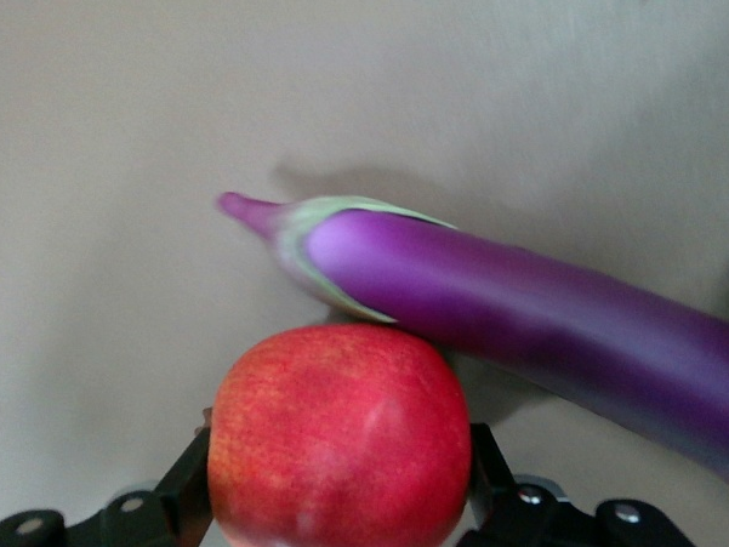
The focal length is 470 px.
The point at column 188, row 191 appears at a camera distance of 19.5 centimeters.
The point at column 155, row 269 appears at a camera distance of 21.0 centimeters.
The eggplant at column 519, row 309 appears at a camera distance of 12.5 centimeters.
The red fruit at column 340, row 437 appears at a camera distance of 10.9 centimeters.
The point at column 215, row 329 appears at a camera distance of 20.8 centimeters.
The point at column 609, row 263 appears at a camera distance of 15.2 centimeters.
